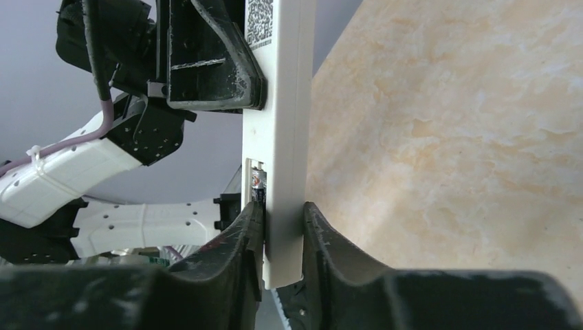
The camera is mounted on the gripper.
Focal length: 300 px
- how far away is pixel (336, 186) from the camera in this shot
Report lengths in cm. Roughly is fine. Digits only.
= 51
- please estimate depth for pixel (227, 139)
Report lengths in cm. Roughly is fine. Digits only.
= 75
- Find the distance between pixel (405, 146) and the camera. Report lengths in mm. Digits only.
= 423
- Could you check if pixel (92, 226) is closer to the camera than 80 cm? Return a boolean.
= true
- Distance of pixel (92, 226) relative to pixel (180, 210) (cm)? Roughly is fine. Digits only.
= 11
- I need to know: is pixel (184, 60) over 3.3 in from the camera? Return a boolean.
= true
